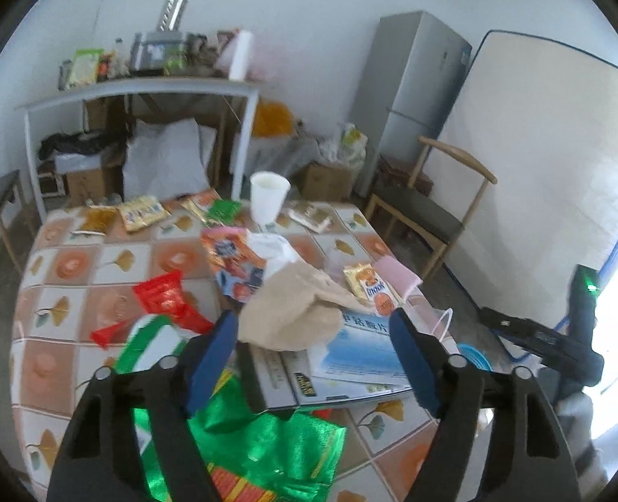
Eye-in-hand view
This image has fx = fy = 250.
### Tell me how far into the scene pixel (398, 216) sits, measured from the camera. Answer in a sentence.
It's about 95.9 centimetres away.

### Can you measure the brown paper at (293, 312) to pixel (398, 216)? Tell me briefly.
Close to 87.2 centimetres.

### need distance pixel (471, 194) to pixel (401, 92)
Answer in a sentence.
It's about 85.0 centimetres.

